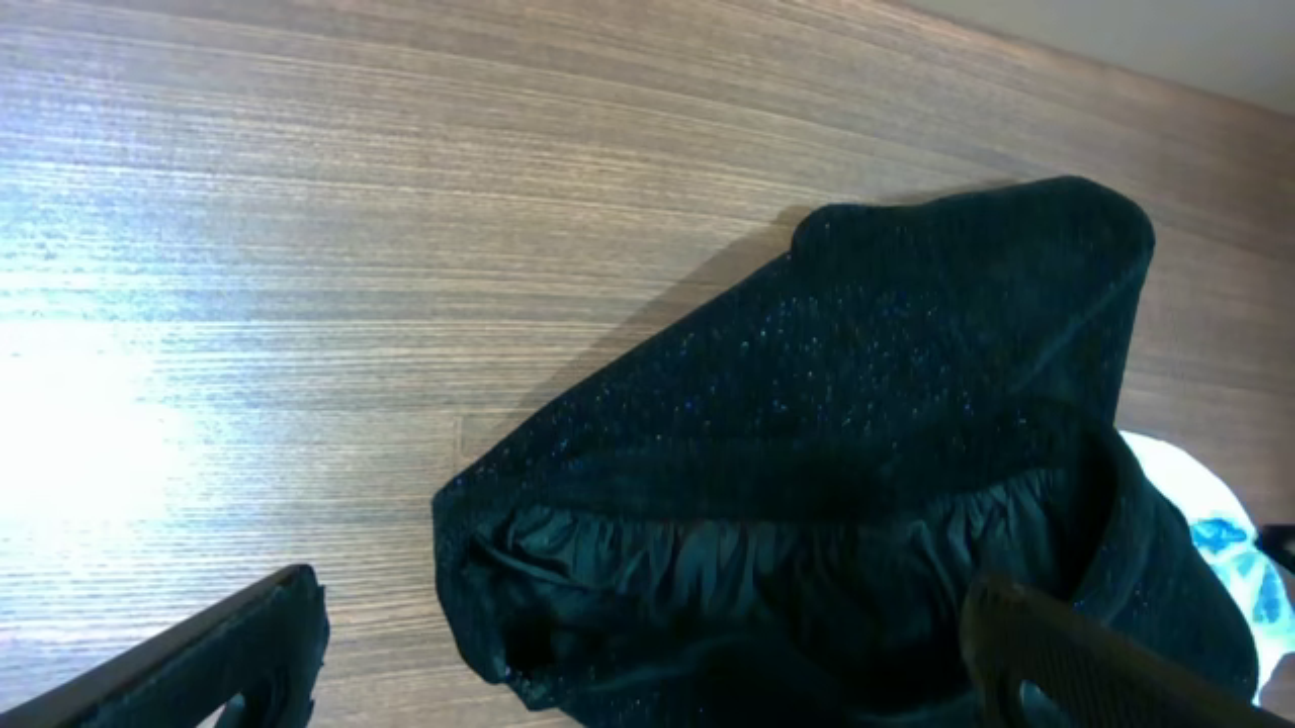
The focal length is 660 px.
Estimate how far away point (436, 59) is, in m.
0.332
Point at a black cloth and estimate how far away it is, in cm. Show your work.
Pixel: (725, 528)
Opposite edges: (434, 507), (1121, 441)
Apparent size = √((1121 - 434)² + (507 - 441)²) = 690 px
True size ≈ 31.8 cm
Distance from the camera = focal length · true size / apparent size = 660 · 31.8 / 690 = 30.4 cm
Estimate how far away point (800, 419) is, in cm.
33.1
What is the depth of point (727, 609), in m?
0.319
